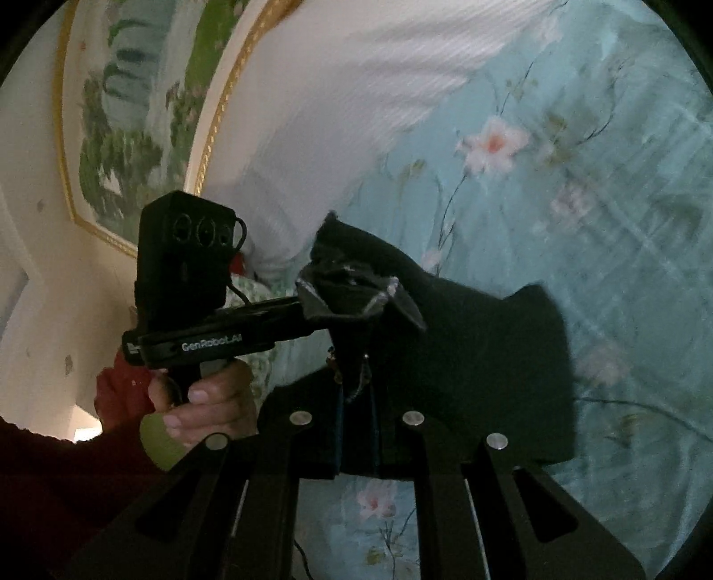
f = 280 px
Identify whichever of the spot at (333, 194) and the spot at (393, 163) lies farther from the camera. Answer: spot at (333, 194)
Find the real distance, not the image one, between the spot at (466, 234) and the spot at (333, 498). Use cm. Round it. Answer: 33
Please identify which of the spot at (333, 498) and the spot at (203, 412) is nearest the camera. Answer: spot at (203, 412)
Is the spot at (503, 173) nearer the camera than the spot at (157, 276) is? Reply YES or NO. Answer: NO.
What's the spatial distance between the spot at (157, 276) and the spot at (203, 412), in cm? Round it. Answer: 9
